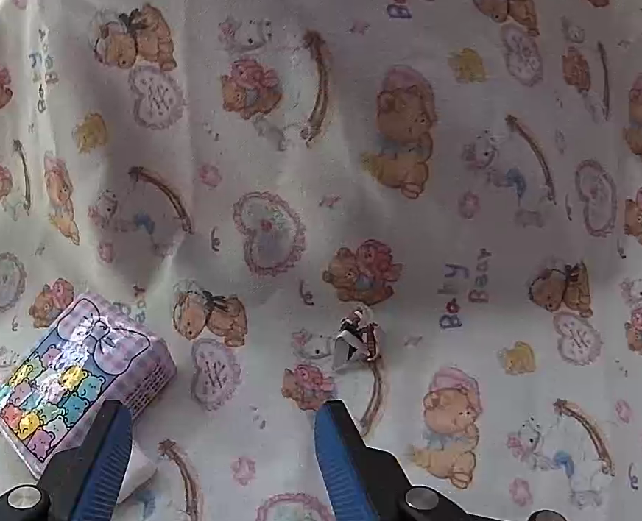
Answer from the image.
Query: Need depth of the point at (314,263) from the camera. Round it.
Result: The point at (314,263) is at a depth of 19 cm.
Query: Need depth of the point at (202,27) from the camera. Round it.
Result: The point at (202,27) is at a depth of 15 cm.
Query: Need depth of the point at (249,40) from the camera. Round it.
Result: The point at (249,40) is at a depth of 15 cm.
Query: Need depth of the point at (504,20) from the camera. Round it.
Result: The point at (504,20) is at a depth of 17 cm.
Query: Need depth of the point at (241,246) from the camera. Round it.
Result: The point at (241,246) is at a depth of 19 cm.
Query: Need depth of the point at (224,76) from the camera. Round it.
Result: The point at (224,76) is at a depth of 16 cm.
